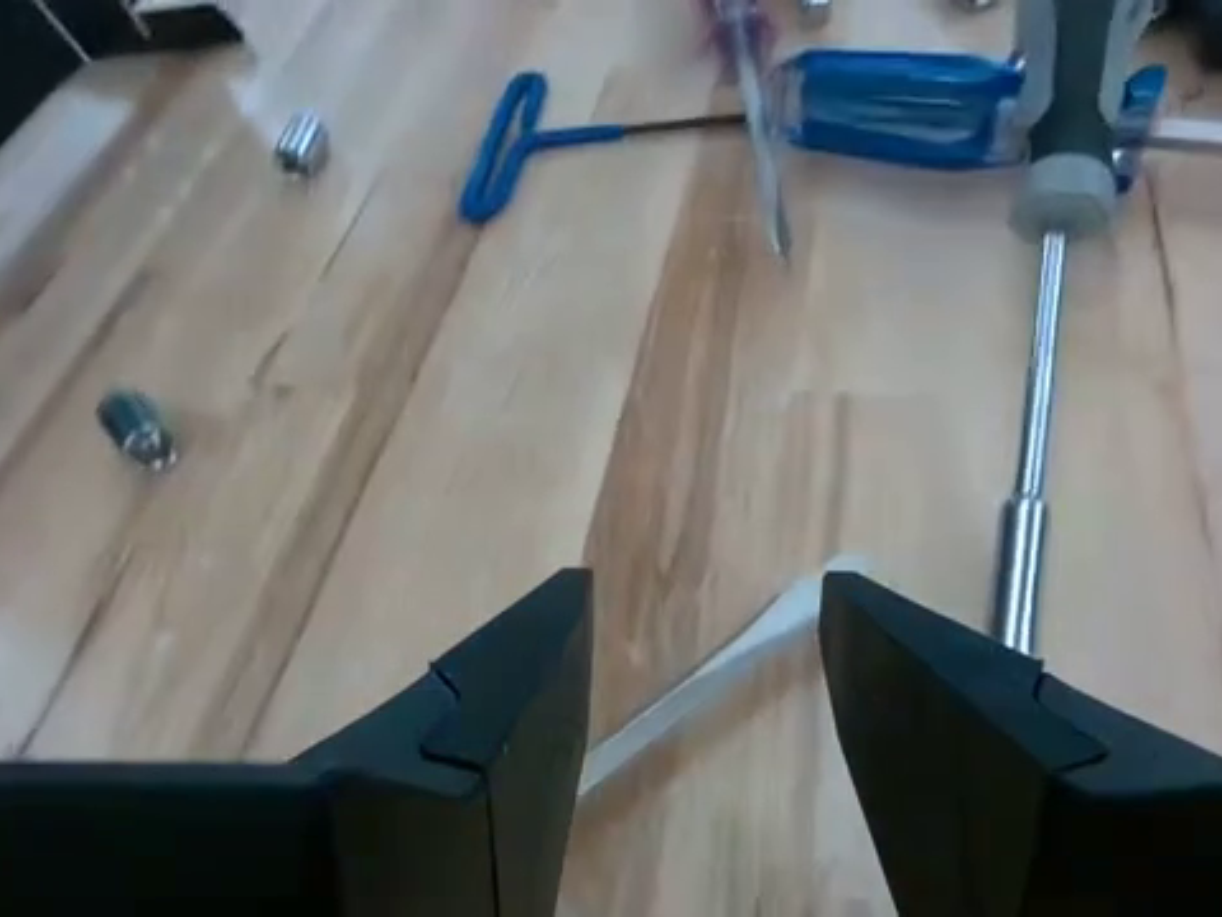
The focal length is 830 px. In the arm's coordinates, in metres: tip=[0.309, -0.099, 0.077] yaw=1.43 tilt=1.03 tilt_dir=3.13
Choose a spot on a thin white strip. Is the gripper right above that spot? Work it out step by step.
Thin white strip: pixel (726, 668)
Spot straight below the gripper: (757, 780)
Error right in the picture ≈ -0.004 m
Error up in the picture ≈ 0.024 m
Picture right, in the arm's axes = (cos(yaw), sin(yaw)) = (cos(1.43), sin(1.43)) = (0.140, 0.990)
Picture up, in the arm's axes = (-sin(yaw), cos(yaw)) = (-0.990, 0.140)
Move = error right × picture right + error up × picture up = -0.004 × (0.140, 0.990) + 0.024 × (-0.990, 0.140) = (-0.024, -0.001) m
Goal = tip + move = (0.309, -0.099) + (-0.024, -0.001) = (0.285, -0.100) m
Length of the move = √((-0.024)² + (-0.001)²) = 0.024 m
Lined up (within 0.02 m)? 0.024 ≥ 0.02, so no
